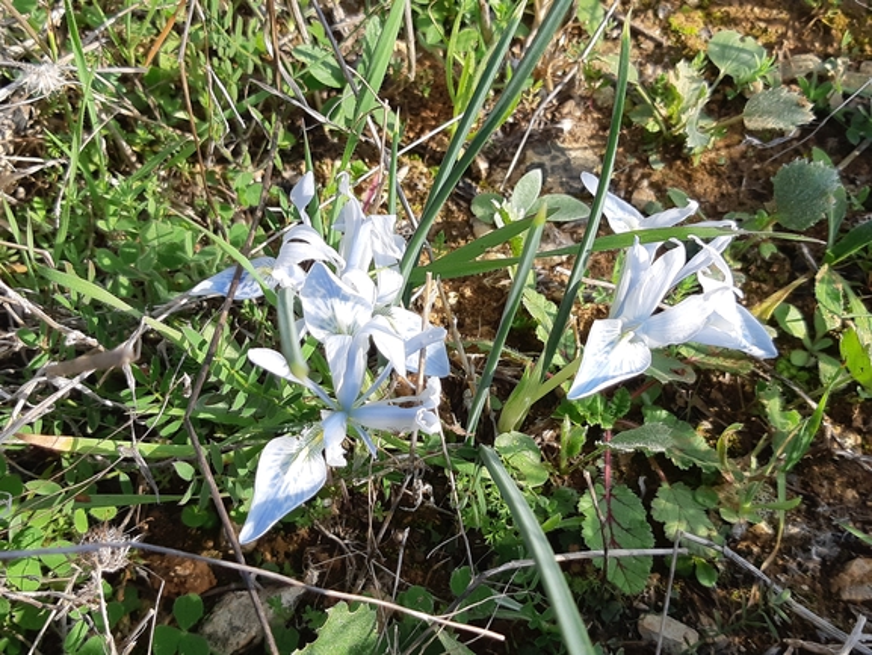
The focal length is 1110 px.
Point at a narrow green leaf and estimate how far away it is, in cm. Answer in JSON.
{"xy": [594, 209], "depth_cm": 27.6}
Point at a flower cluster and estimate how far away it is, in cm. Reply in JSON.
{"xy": [346, 339], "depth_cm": 26.8}
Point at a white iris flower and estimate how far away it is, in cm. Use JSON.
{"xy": [667, 325], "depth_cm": 27.8}
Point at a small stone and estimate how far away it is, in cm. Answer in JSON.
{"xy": [244, 619], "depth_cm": 30.8}
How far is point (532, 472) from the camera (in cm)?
32.2
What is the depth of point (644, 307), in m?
0.28
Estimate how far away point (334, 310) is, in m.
0.27
